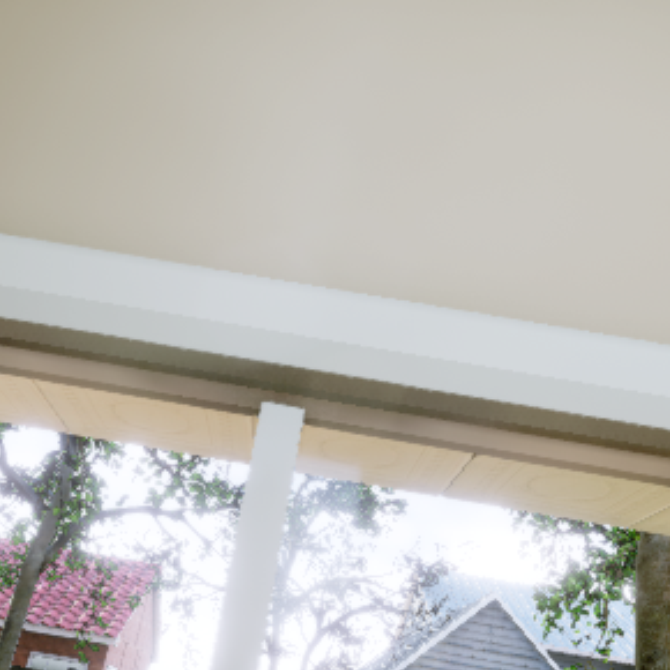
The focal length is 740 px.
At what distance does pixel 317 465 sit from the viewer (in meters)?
3.77

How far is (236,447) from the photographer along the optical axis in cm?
369

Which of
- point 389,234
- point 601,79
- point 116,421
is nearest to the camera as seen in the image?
point 389,234

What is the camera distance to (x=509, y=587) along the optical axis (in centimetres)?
3483

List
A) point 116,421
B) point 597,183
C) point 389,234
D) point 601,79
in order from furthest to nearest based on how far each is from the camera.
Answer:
point 116,421 > point 601,79 > point 597,183 > point 389,234

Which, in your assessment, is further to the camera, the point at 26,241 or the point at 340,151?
the point at 340,151

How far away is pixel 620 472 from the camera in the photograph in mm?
881

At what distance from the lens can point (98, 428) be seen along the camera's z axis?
376 cm

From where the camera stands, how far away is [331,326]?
83 cm

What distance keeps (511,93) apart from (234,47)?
1.27 ft

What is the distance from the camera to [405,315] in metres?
0.85

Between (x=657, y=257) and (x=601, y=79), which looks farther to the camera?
(x=601, y=79)

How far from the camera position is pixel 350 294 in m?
0.85

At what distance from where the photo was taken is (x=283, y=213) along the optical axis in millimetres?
910

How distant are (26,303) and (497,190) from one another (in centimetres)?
59

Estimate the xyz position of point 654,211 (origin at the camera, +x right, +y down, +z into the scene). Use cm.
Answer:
(41, -16, 96)

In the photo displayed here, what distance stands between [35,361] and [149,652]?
35.8 metres

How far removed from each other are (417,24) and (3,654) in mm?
19369

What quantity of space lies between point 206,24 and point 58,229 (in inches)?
15.1

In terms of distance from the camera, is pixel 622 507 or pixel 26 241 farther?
pixel 622 507

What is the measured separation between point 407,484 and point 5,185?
125 inches

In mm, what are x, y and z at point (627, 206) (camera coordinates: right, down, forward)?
(372, -162, 960)

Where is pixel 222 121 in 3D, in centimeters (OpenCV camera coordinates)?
(-15, -28, 97)
